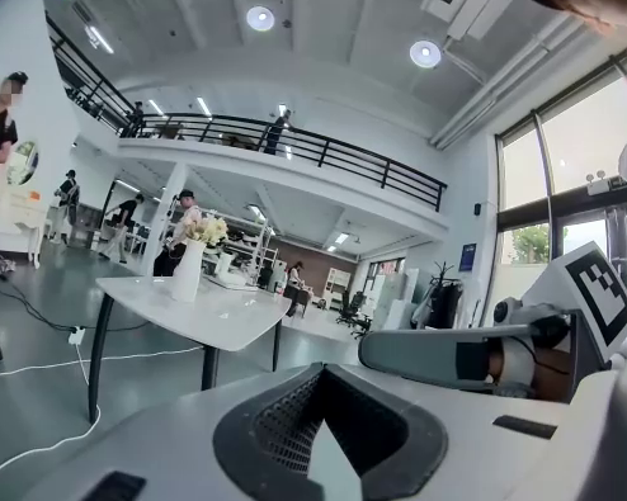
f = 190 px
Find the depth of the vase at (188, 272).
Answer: It's roughly 0.66 m from the lens.
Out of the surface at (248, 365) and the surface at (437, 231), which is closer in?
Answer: It's the surface at (248, 365).
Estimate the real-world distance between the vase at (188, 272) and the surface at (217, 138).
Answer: The distance is about 4.36 m.
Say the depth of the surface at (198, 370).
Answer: 1.25 m or so.
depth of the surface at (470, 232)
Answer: Roughly 2.67 m from the viewpoint.
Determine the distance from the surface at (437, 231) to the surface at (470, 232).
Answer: It comes to 0.75 m.
